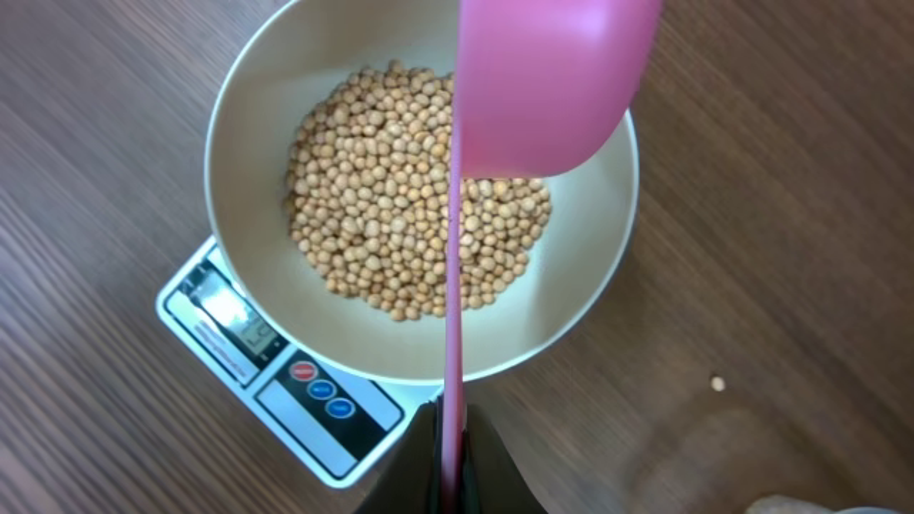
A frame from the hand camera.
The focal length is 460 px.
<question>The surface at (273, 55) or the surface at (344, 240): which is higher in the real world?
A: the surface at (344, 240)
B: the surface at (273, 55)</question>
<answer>B</answer>
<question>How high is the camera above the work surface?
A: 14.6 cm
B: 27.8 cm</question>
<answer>B</answer>
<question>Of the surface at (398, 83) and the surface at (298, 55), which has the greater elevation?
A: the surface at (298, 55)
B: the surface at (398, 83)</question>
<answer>A</answer>
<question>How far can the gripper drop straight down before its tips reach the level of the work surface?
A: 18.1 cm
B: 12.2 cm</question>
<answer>A</answer>
